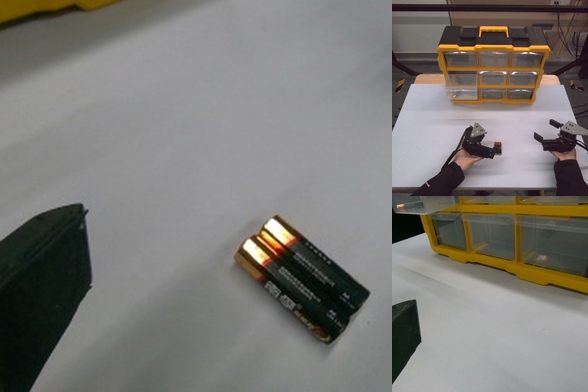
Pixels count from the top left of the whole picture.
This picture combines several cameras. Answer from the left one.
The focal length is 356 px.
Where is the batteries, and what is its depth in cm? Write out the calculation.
Position in the image: (302, 276)
Edge pixels: (252, 237), (350, 320)
Span in the image = sqrt((350 - 252)^2 + (320 - 237)^2) = 128 px
Actual span ≈ 5.0 cm
Distance from the camera = focal length * actual span / span in the image = 356 * 5.0 / 128 = 13.9 cm
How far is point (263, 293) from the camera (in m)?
0.15
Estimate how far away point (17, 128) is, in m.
0.18
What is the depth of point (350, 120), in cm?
21.5
